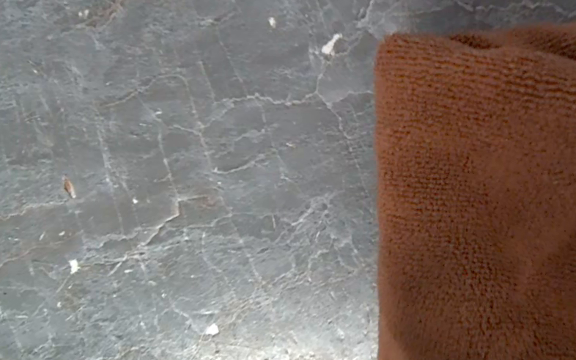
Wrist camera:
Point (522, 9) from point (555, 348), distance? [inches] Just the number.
3.4
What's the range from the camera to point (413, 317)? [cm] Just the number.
12.3
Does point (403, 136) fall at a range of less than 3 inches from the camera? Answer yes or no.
no
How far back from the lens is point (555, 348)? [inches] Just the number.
4.4
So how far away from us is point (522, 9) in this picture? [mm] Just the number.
129
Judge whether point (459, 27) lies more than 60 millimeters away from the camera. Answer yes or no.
yes
